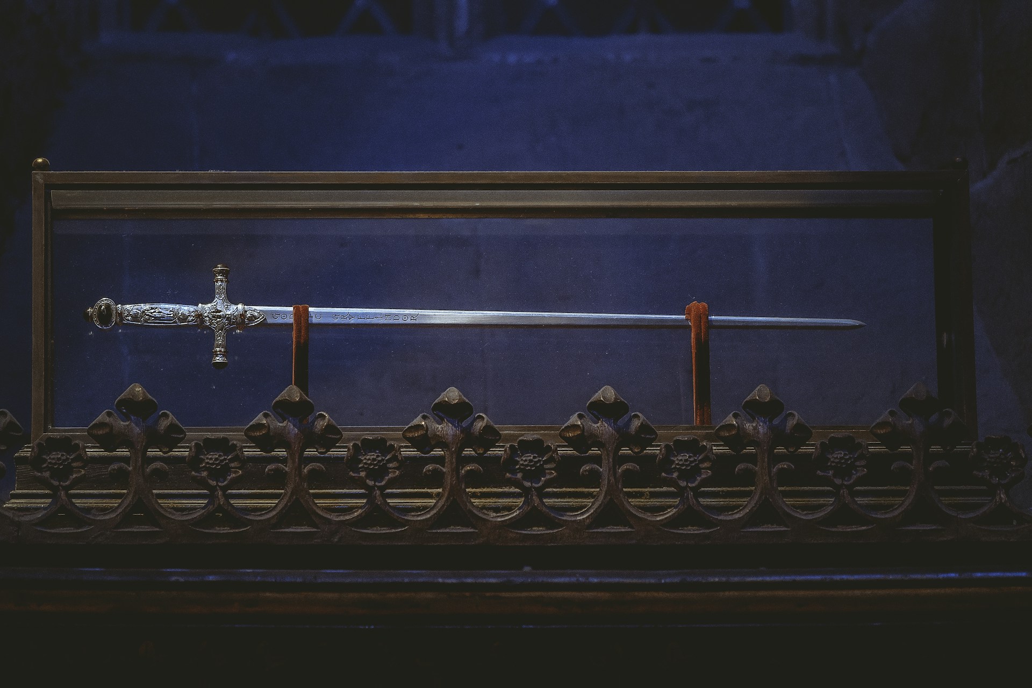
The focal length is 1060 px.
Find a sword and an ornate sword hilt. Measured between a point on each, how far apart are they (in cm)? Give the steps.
Sword: at (281, 315), depth ≈ 124.9 cm
Ornate sword hilt: at (184, 315), depth ≈ 122.4 cm
Difference in the image plane ≈ 10.7 cm
Depth difference = 124.9 − 122.4 = 2.5 cm
Distance = √(difference in the image plane² + depth difference²) = √(10.7² + 2.5²) = 11.0 cm
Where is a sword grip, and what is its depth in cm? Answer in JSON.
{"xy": [141, 314], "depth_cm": 120.8}
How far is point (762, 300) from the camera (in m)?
1.287
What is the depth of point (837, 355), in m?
1.273
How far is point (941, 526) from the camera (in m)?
0.875
